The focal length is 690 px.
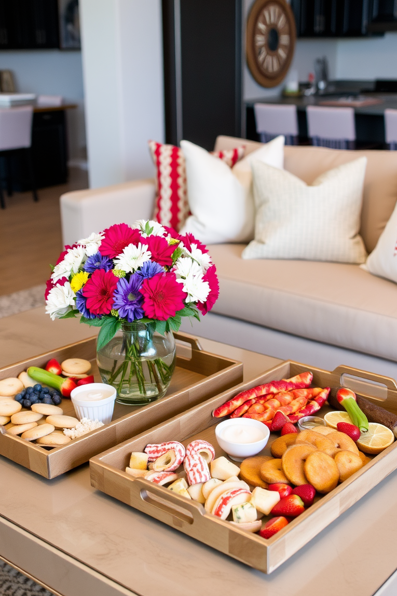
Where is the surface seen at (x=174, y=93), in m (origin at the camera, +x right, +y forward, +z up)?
(-0.17, 4.80, 1.43)

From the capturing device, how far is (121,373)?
63.9 inches

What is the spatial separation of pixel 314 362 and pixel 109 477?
130 cm

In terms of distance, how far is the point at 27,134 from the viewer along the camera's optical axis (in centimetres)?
631

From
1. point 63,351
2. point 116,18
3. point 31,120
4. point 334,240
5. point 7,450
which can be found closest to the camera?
point 7,450

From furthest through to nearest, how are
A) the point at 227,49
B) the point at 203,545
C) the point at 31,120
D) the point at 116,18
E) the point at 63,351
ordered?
the point at 31,120, the point at 227,49, the point at 116,18, the point at 63,351, the point at 203,545

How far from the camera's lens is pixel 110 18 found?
4.37 m

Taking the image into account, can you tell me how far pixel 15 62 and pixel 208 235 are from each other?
6.26 meters

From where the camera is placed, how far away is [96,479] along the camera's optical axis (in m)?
1.29

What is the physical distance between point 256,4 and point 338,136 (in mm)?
1573

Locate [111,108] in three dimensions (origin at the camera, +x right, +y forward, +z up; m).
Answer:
(-0.58, 4.58, 1.26)

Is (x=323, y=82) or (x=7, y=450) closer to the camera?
(x=7, y=450)

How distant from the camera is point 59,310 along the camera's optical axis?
5.13 ft

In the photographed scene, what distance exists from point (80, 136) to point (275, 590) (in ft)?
26.2

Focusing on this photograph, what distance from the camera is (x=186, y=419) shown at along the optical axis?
4.86ft

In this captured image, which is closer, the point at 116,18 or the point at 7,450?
the point at 7,450

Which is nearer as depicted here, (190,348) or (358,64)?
(190,348)

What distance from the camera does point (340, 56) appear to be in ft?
23.5

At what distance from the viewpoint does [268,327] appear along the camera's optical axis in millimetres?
2545

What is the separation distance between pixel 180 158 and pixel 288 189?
608 millimetres

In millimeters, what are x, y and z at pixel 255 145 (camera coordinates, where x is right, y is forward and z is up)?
(261, 3177, 704)

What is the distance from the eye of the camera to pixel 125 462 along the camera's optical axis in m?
1.34

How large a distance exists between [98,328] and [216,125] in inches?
134
